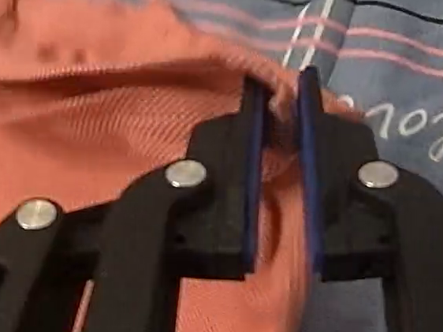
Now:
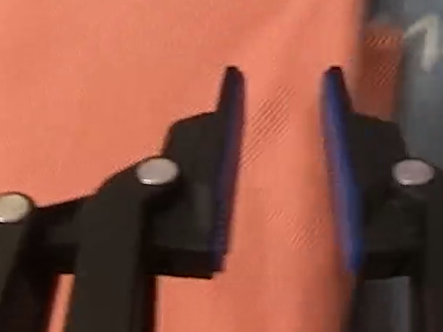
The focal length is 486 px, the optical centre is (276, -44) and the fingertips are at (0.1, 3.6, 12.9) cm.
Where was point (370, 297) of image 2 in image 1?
[313, 320]
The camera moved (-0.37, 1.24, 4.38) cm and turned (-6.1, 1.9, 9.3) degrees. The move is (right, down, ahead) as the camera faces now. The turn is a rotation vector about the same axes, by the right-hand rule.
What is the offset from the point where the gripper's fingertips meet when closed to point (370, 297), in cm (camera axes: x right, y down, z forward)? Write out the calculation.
Same point in image 1: (313, 320)
Lens distortion: too large to triangulate
Depth by eye ≈ 11.4 cm
Right of the camera ≈ 2.7 cm
Down from the camera ≈ 10.0 cm
From the fingertips = (right, down, depth) − fingertips = (2.7, 10.0, 11.4) − (0.1, 3.6, 12.9) = (2.6, 6.4, -1.5) cm
Between the fingers? no
